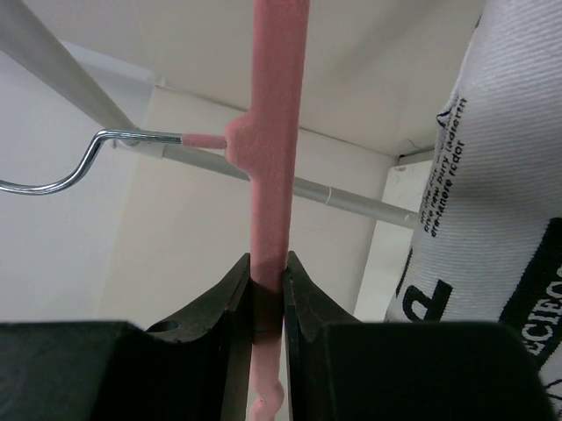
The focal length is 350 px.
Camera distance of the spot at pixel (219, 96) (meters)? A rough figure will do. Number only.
0.71

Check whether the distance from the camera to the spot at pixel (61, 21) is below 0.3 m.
no

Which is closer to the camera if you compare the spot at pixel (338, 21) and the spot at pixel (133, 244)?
spot at pixel (338, 21)

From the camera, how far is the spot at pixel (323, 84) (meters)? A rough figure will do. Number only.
0.54

